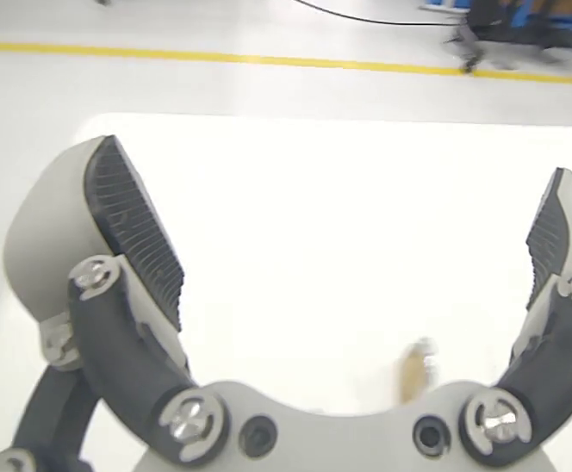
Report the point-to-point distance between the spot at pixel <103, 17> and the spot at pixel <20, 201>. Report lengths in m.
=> 1.36 meters.
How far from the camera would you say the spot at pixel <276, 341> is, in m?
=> 0.34 meters.
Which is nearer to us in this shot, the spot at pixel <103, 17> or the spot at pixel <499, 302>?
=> The spot at pixel <499, 302>.
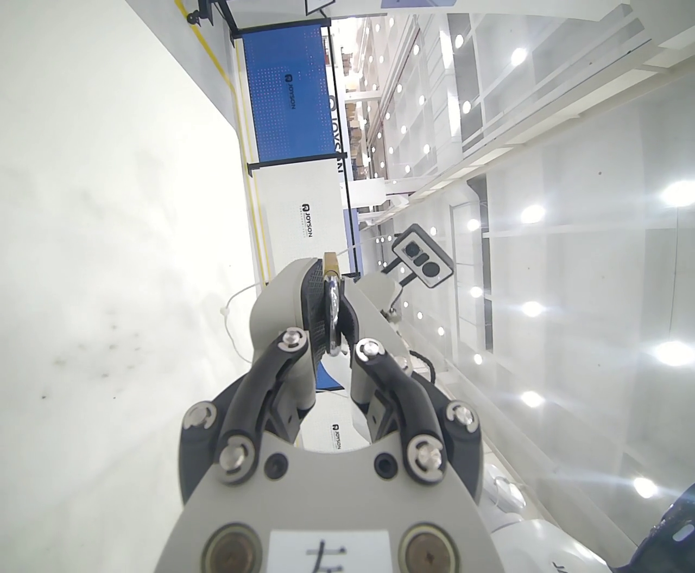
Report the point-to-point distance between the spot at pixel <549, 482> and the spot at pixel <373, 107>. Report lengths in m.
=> 10.57 meters.
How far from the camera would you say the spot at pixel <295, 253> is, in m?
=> 3.11 meters.
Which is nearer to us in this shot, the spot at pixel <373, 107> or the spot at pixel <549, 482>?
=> The spot at pixel <549, 482>.
